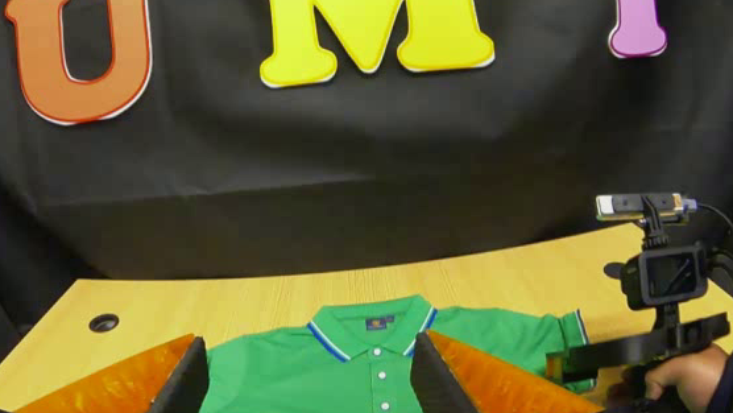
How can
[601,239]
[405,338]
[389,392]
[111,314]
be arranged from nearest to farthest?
1. [389,392]
2. [405,338]
3. [111,314]
4. [601,239]

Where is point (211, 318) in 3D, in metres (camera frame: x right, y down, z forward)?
(-0.225, 0.194, 0.578)

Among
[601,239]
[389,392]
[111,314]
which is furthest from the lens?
[601,239]

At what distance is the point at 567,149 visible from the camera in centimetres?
63.0

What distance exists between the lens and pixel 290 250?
26.69 inches

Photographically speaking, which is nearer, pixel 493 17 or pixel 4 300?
pixel 493 17

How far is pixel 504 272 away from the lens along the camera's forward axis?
628mm

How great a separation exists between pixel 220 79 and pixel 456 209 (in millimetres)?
427

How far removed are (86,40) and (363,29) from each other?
1.434 ft

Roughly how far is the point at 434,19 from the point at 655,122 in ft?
1.480

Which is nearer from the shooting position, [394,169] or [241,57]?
[241,57]

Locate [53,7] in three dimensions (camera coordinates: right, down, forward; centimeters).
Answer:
(-50.5, -36.4, 47.2)

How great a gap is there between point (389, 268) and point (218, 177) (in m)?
0.319

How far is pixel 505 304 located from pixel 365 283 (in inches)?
8.60

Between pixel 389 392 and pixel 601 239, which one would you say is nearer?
pixel 389 392

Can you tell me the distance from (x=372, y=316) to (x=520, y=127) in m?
0.383

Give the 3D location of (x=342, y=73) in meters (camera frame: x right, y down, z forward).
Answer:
(-0.032, -0.213, 0.567)

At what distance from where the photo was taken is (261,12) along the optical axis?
20.79 inches

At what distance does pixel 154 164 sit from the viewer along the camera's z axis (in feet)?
1.932

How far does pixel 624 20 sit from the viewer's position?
1.740 ft

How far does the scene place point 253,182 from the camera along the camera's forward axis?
0.614 m

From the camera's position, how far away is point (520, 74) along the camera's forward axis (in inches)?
22.91

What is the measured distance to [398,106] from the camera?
0.587m
